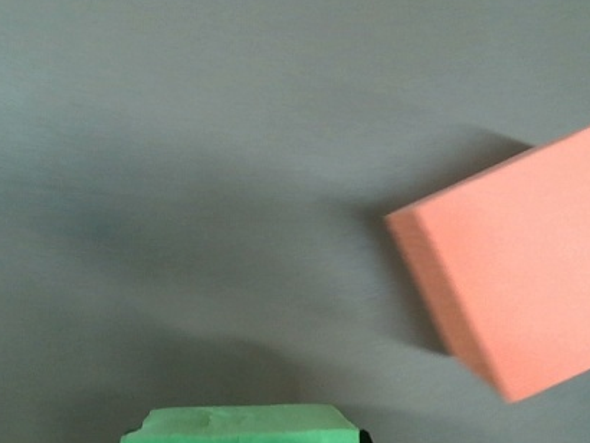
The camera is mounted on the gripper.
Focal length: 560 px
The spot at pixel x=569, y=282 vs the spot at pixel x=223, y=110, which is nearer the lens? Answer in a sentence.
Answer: The spot at pixel x=569, y=282 and the spot at pixel x=223, y=110 differ in depth, and the closer of them is the spot at pixel x=569, y=282.
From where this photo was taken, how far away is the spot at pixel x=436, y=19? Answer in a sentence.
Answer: The scene depth at the spot at pixel x=436, y=19 is 21.1 cm.
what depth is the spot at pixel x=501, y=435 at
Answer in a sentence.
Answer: The z-distance from the camera to the spot at pixel x=501, y=435 is 20.6 cm.
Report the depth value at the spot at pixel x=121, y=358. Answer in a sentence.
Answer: The z-distance from the camera to the spot at pixel x=121, y=358 is 21.2 cm.
